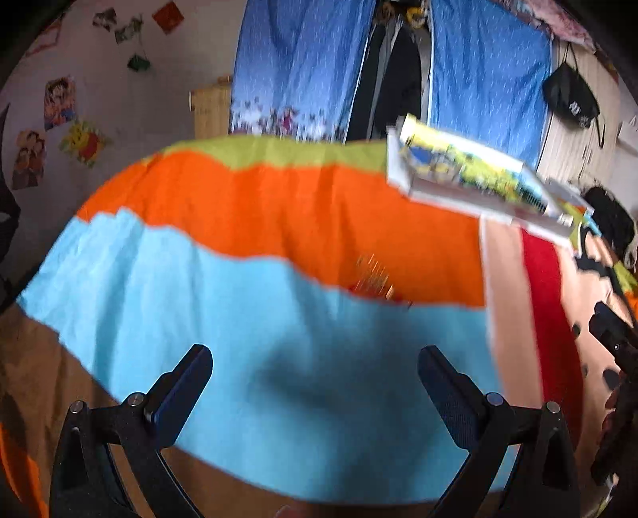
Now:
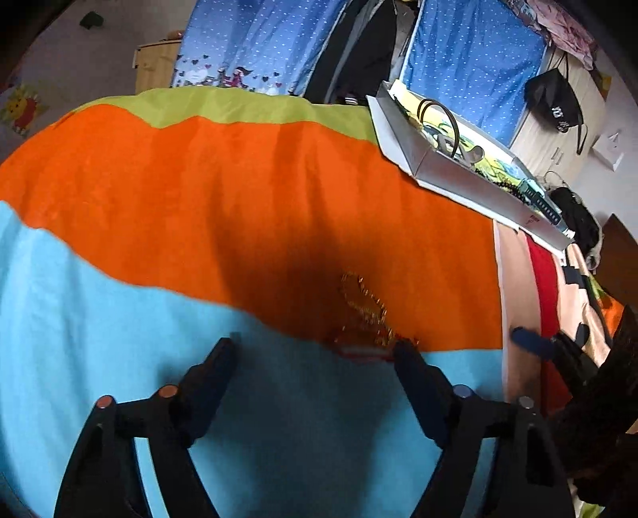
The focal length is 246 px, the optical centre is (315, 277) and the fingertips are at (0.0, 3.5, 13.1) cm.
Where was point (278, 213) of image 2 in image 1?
[321, 227]
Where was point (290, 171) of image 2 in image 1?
[327, 201]
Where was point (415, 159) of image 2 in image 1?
[408, 183]
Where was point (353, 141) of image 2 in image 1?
[369, 174]
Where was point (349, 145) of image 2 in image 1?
[367, 177]
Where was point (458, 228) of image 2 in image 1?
[445, 227]
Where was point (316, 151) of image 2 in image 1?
[344, 185]
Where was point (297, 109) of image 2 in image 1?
[331, 155]
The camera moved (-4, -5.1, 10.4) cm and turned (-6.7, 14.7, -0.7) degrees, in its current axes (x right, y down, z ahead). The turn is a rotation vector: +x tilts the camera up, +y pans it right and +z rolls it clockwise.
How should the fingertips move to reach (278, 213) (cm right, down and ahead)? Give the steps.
Match in image 1: (321, 227)
Lens distortion: small
Without the rotation = (321, 227) rotated by (6.7, -14.7, 0.7) degrees = (257, 194)
Disparity in x = 257 − 278 = -21 px
Pixels from centre = 257 − 315 = -58 px
Depth = (focal length × move right − pixels from centre × move ahead) ÷ disparity = (246 × (-4) − (-58) × 10.4) ÷ (-21) = (-984 − (-603.2)) ÷ (-21) = -380.8 ÷ (-21) = 18.1 cm
Right of the camera ≈ -2.8 cm
Down from the camera ≈ -4.9 cm
Offset = (right, down, depth) − fingertips = (-2.8, -4.9, 18.1) − (0.0, 3.5, 13.1) = (-2.8, -8.4, 5.0) cm
Between the fingers? no
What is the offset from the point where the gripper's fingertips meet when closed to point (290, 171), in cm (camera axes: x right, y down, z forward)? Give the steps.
Match in image 1: (327, 201)
Lens distortion: too large to triangulate
Depth ≈ 18.9 cm
Right of the camera ≈ -2.1 cm
Down from the camera ≈ -8.7 cm
Offset = (right, down, depth) − fingertips = (-2.1, -8.7, 18.9) − (0.0, 3.5, 13.1) = (-2.1, -12.2, 5.8) cm
Between the fingers? no
